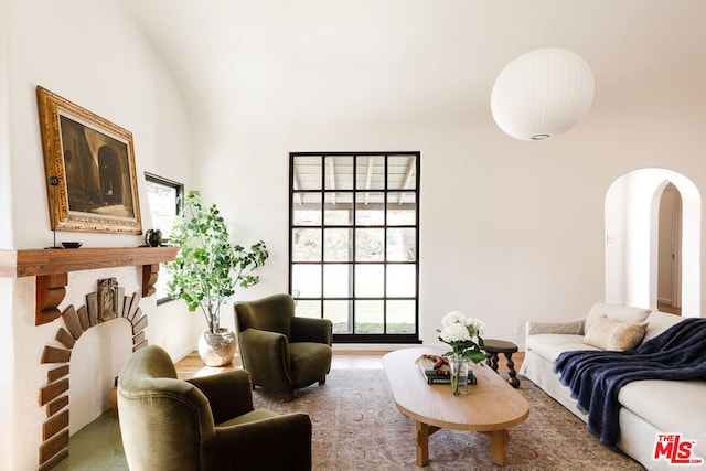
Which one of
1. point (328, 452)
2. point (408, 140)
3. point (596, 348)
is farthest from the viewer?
point (408, 140)

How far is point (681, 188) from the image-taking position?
4.72 metres

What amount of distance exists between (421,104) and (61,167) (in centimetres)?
357

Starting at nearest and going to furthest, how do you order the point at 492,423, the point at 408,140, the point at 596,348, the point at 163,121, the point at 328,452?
1. the point at 492,423
2. the point at 328,452
3. the point at 596,348
4. the point at 163,121
5. the point at 408,140

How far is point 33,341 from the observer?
2.18 meters

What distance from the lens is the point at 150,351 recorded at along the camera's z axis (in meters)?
1.85

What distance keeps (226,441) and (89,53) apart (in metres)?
2.91

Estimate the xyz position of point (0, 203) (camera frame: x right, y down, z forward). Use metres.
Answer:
(-1.94, -0.18, 2.05)

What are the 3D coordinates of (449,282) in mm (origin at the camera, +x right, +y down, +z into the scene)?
(1206, 593, 4672)

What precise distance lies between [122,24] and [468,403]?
402cm

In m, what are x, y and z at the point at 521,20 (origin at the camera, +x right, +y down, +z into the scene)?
(1.56, -1.99, 3.46)

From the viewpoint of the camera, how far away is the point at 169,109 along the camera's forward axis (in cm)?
407

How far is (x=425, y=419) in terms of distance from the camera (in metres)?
2.12

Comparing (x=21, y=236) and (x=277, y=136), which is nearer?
(x=21, y=236)

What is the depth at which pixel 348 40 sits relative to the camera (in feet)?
11.9

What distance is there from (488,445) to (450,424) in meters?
0.69

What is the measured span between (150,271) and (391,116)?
316 cm

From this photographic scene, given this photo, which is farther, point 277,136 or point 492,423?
point 277,136

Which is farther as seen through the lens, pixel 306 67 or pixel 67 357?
pixel 306 67

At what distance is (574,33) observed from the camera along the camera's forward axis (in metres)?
3.60

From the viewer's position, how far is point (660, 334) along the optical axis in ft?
9.67

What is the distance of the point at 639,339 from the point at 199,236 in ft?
14.3

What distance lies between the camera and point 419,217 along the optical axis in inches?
185
